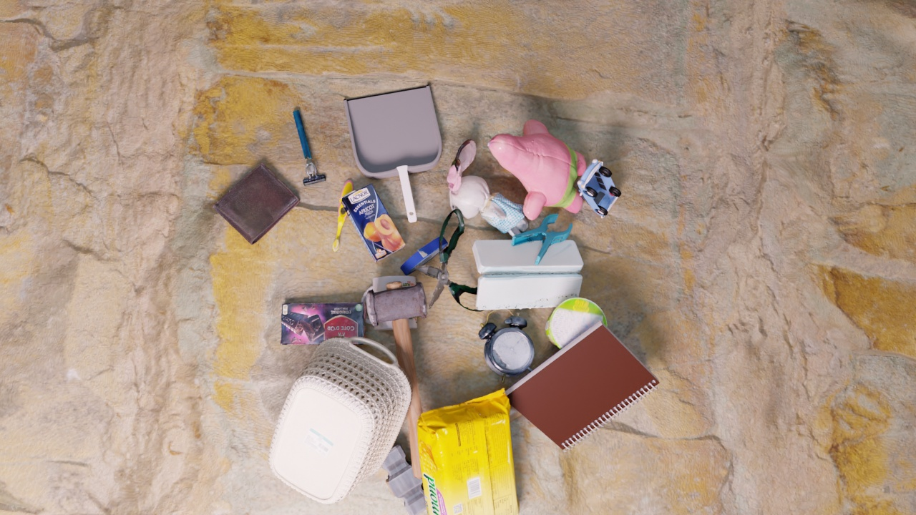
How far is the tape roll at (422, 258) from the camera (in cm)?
115.7
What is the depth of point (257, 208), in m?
1.167
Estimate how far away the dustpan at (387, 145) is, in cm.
120.7
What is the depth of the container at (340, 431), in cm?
103.6
